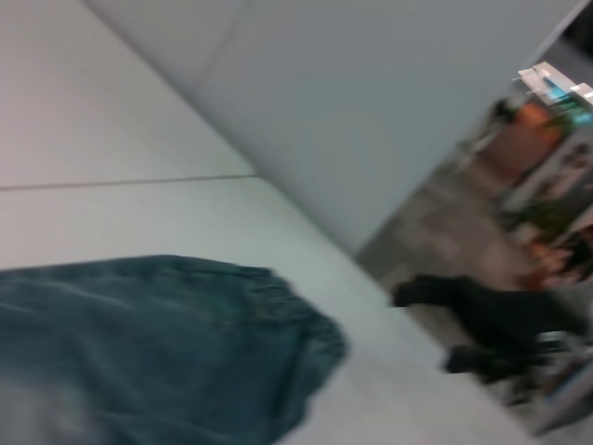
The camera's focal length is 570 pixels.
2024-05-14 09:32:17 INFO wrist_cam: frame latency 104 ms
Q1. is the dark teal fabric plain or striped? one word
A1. Plain

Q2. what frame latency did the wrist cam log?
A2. The logged frame latency was 104 ms.

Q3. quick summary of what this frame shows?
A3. A blurry, tilted view of dark teal fabric against a white surface, with pale grey panels above, black gripper fingers on the right and a cluttered area with orange-brown and green patches behind.

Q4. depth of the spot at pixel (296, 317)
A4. Roughly 0.570m.

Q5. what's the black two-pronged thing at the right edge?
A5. It's the gripper, with its black fingers reaching into view.

